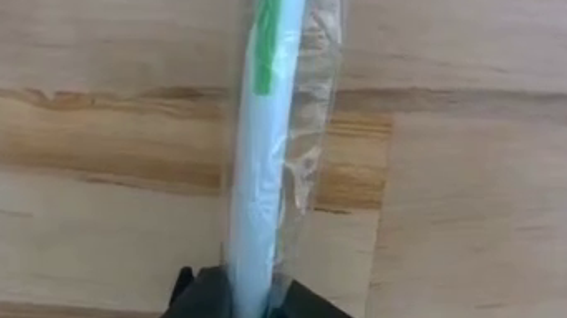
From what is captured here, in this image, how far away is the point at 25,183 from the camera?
0.103 meters

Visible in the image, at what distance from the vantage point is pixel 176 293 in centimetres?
11.4

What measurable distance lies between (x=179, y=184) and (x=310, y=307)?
4.0 centimetres

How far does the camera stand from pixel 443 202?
120 millimetres

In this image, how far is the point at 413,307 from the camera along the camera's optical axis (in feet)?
0.405

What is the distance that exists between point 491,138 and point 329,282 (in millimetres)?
45

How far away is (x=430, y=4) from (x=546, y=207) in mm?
51

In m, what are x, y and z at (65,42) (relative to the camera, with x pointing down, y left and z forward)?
(-0.023, 0.042, 0.101)

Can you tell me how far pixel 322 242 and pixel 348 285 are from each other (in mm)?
12

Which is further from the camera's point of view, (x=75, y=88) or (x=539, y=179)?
(x=539, y=179)

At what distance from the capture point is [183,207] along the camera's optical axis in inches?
4.41

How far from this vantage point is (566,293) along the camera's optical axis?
0.423ft

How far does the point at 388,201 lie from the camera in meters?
0.118

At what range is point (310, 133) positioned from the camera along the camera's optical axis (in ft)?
0.365

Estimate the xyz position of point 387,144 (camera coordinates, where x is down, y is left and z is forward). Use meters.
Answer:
(-0.003, -0.021, 0.116)

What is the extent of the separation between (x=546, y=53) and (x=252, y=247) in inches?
2.85

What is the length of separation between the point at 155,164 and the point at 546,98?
0.082 meters

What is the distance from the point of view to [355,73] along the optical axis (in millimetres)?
112

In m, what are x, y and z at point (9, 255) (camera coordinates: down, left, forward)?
(0.020, 0.058, 0.105)

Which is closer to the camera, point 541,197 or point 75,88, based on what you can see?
point 75,88
